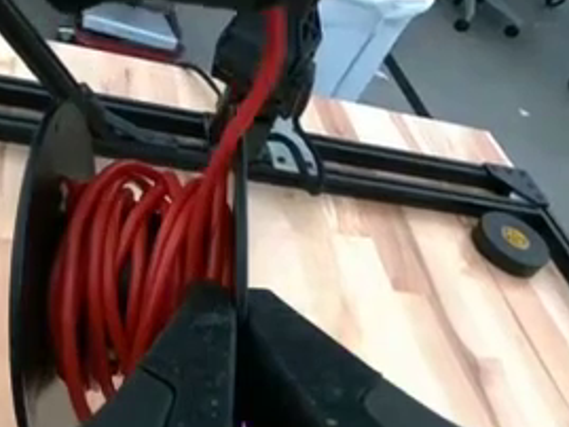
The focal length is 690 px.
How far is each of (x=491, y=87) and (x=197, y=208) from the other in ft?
10.34

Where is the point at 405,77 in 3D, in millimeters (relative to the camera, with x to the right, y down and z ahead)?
(473, -554, 2869)

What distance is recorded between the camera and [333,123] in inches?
32.17

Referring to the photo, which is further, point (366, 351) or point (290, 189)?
point (290, 189)

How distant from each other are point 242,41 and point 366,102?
2085mm

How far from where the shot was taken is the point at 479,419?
0.57 m

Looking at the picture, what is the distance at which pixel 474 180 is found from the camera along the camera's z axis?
818mm

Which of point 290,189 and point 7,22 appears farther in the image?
point 290,189

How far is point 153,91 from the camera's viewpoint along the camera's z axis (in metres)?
0.72

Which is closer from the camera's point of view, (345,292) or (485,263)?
(345,292)

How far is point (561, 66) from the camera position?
141.81 inches

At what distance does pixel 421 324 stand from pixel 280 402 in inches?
22.29

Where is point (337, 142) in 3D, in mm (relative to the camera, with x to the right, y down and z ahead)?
(54, -77, 759)

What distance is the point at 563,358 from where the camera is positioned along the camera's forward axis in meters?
0.67

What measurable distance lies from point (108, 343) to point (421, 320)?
1.762ft

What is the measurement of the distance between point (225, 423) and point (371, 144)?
728 millimetres

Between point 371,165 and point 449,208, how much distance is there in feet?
0.31

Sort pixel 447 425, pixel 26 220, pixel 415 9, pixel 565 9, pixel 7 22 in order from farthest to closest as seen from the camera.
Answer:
1. pixel 565 9
2. pixel 415 9
3. pixel 7 22
4. pixel 26 220
5. pixel 447 425

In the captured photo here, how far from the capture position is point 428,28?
3.36 metres

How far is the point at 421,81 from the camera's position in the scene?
2.90m

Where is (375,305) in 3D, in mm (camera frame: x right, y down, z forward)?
(76, 80, 620)

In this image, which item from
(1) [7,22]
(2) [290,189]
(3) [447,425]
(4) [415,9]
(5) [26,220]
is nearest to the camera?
(3) [447,425]

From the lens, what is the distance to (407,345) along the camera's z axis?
1.962 feet
